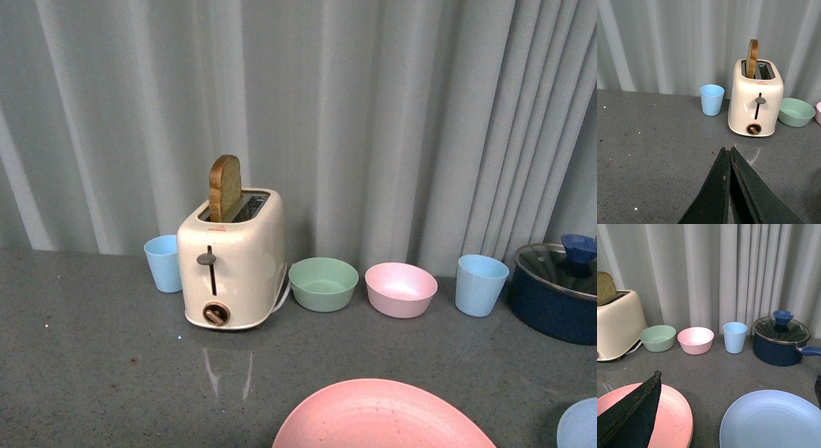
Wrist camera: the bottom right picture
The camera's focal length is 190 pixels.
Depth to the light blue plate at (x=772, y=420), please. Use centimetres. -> I'd estimate 37.4 cm.
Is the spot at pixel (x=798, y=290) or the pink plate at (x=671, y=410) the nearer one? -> Looks like the pink plate at (x=671, y=410).
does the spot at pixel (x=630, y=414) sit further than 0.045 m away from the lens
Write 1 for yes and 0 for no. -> 1
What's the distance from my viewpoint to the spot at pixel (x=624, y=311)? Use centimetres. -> The depth is 59.1 cm.
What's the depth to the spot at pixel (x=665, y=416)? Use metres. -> It's roughly 0.386 m from the lens.
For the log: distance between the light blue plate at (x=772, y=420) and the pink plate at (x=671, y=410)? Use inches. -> Roughly 8.4 in.
